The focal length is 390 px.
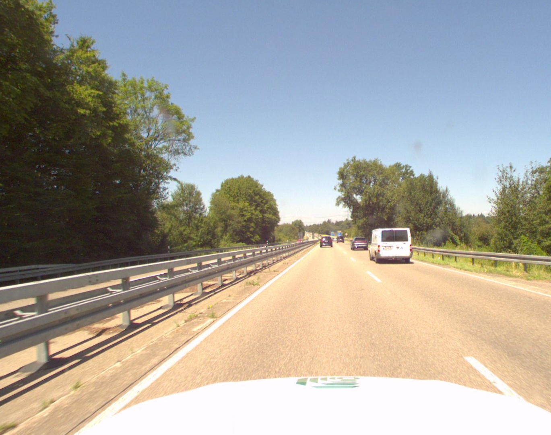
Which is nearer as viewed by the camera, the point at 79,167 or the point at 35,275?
the point at 35,275

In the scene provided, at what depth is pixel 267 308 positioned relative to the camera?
866 cm

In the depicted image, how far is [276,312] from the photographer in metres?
8.18

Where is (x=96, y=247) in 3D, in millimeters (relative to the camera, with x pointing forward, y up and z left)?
(30075, -2216, 12661)

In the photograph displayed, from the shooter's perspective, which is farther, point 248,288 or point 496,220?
point 496,220

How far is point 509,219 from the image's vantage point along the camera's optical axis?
23.4 metres

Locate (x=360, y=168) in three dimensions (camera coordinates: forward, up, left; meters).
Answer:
(72.25, 9.04, -16.30)

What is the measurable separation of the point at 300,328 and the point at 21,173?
19049 mm

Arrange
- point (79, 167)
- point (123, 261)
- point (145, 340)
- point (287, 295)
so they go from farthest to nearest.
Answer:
point (123, 261) → point (79, 167) → point (287, 295) → point (145, 340)

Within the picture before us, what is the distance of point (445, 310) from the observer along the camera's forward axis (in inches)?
298

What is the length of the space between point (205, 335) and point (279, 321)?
140cm

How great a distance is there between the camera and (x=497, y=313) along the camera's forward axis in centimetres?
705

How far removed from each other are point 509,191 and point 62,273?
86.5 ft

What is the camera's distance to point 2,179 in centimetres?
2116

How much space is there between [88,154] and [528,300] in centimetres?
2539

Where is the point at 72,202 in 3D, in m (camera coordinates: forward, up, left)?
(24.04, 0.84, 11.38)

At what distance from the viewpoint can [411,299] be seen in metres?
9.06

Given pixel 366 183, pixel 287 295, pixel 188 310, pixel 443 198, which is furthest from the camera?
pixel 366 183

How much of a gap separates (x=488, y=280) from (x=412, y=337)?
8.77 meters

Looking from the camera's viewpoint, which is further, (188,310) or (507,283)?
(507,283)

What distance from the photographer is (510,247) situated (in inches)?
943

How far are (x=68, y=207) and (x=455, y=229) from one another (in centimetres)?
3557

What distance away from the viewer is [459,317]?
6.91 metres
